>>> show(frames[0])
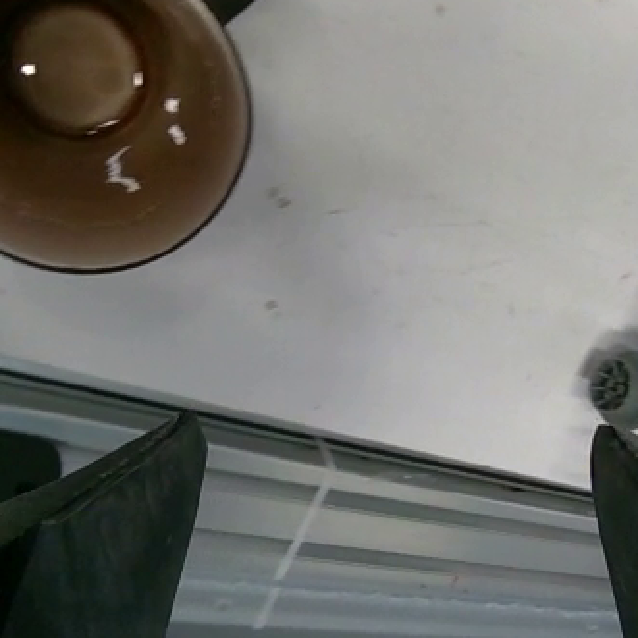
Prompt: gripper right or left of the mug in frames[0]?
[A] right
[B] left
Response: A

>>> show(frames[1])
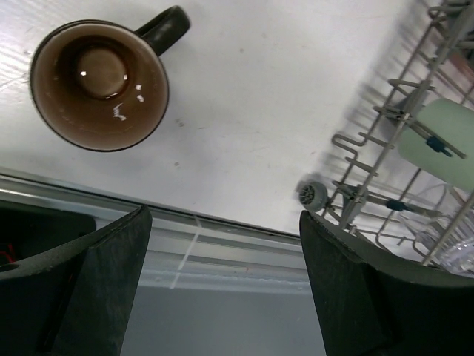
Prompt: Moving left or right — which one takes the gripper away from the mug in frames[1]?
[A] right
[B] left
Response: A

